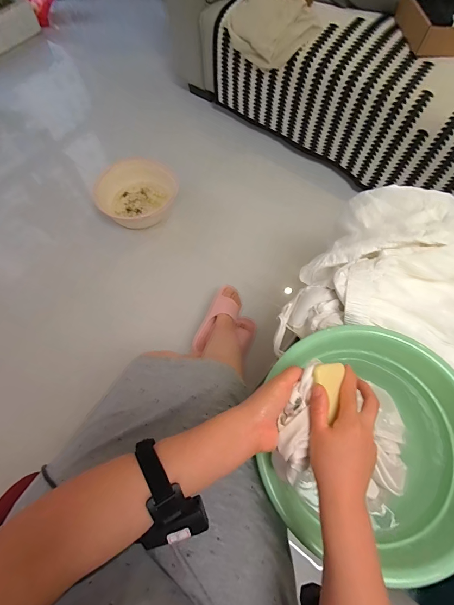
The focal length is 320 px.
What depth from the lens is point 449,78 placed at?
40.70 inches

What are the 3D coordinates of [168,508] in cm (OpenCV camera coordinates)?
(-6.0, 21.0, 33.0)

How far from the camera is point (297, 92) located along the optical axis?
1.251 m

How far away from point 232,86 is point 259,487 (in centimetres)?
154.0

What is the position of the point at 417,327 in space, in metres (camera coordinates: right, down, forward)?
(0.353, 0.046, 0.601)

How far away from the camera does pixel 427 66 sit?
105.6 cm

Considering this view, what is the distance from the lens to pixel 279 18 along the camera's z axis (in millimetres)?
1166

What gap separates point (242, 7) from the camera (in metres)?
1.216

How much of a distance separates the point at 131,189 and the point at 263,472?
1.277m

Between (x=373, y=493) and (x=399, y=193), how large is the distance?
2.000 ft

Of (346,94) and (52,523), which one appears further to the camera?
(346,94)

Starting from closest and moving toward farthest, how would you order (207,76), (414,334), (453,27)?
1. (414,334)
2. (453,27)
3. (207,76)

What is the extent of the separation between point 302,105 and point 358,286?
99.7 centimetres

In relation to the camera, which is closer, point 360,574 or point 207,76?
point 360,574

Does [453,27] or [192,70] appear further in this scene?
[192,70]

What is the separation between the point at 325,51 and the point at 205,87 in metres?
0.627

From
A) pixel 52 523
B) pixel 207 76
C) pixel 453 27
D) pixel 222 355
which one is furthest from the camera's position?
pixel 207 76

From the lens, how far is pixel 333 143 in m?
1.313

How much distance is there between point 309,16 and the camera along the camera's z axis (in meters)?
1.164

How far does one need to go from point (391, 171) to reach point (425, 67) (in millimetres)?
320

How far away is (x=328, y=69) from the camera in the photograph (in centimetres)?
114.2

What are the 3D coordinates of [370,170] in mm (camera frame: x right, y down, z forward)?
(559, -513, 1262)

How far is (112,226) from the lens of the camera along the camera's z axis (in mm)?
1342
